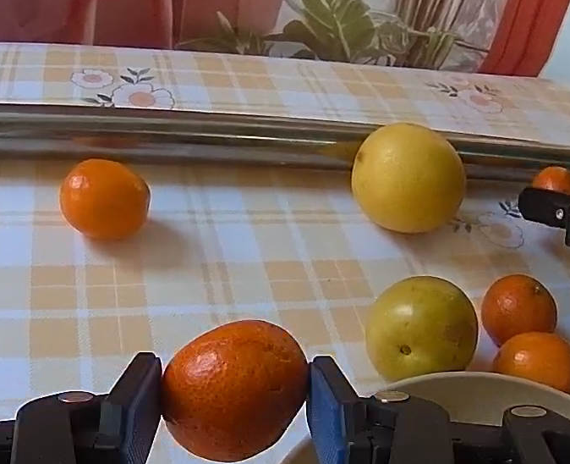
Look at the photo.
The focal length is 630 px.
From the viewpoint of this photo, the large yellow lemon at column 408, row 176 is 30.2 centimetres away.
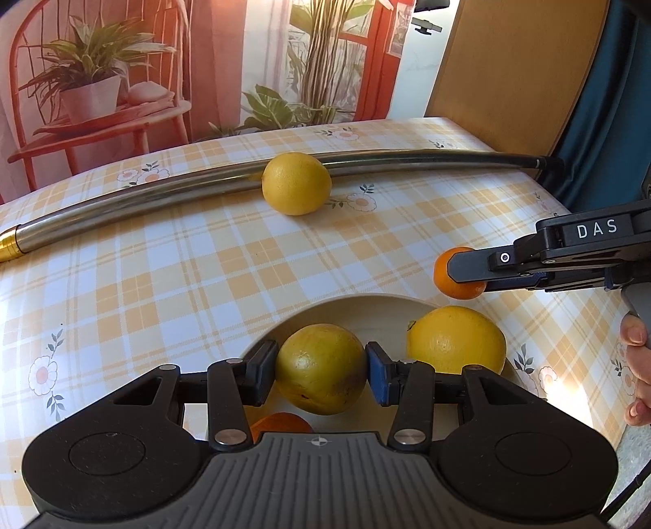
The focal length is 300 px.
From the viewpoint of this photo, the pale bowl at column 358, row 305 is 18.9 centimetres away.
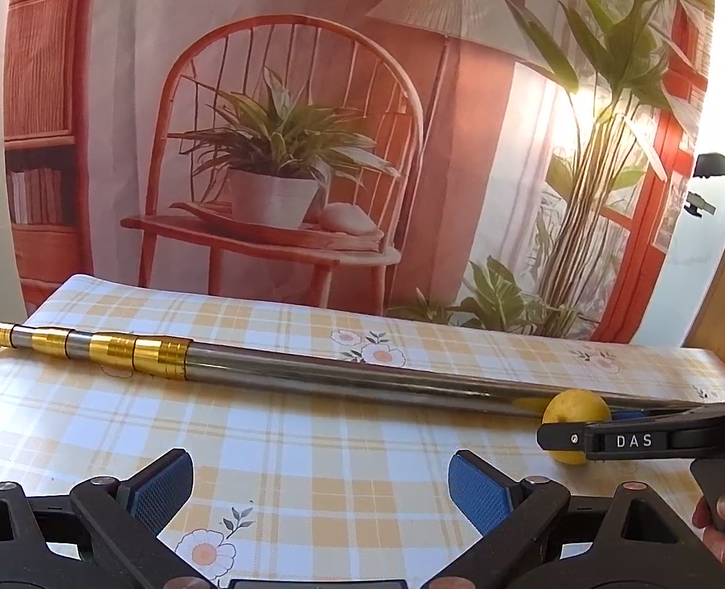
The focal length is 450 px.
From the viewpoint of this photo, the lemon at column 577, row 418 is 27.7 centimetres away.
